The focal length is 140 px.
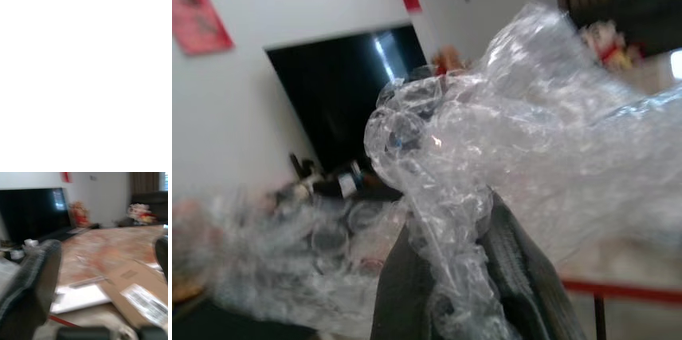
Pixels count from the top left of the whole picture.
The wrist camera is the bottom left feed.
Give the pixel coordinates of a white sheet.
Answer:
[77, 298]

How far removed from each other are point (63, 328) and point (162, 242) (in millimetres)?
76

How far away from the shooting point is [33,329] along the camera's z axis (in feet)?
0.220

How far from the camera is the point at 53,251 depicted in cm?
8.0

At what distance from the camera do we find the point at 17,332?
58mm

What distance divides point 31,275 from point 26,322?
0.069 ft

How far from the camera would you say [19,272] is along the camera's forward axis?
2.48 inches

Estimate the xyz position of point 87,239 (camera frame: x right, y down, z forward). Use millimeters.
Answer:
(25, -117, 961)

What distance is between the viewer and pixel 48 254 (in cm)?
7.5

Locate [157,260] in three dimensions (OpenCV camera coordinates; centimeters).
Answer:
(5.3, 0.3, 9.8)

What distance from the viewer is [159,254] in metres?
0.092

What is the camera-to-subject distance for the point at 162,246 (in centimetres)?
8.7

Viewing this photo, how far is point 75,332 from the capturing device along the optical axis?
2.09 inches
